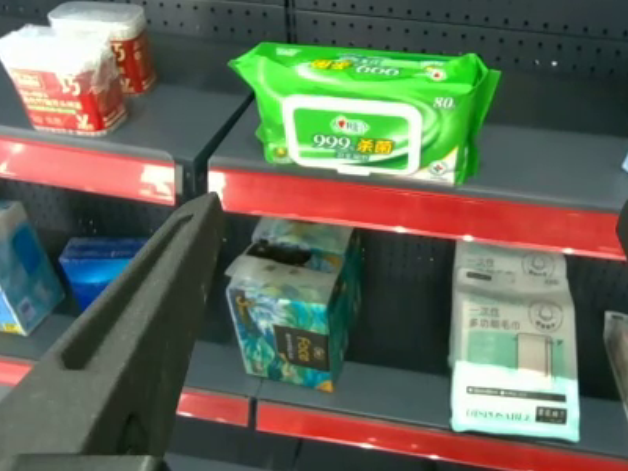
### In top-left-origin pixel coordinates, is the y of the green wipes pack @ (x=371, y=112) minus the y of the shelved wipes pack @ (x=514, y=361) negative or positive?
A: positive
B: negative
B

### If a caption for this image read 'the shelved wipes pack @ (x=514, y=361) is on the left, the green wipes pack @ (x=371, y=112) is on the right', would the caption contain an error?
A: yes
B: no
A

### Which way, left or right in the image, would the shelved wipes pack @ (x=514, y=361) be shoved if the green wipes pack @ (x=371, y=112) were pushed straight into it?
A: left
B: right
B

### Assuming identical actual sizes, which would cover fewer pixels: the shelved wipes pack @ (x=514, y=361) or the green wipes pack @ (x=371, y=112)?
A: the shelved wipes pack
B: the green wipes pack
A

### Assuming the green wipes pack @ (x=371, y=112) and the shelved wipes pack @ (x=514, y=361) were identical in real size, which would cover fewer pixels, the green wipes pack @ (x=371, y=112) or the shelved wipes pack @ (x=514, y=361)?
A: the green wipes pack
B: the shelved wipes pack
B

